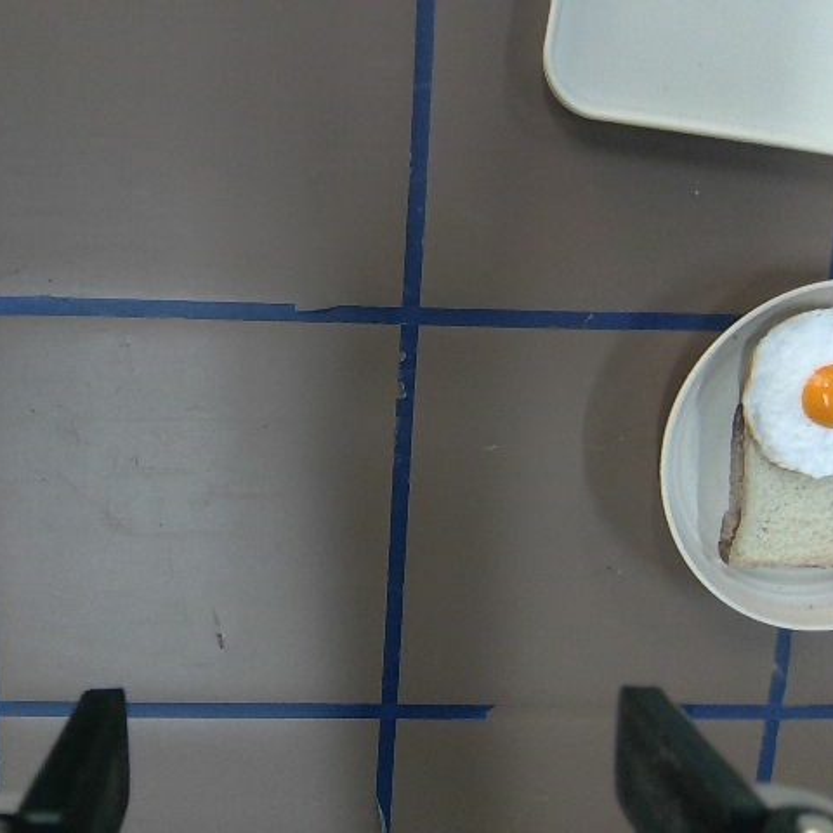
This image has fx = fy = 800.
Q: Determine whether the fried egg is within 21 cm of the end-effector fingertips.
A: no
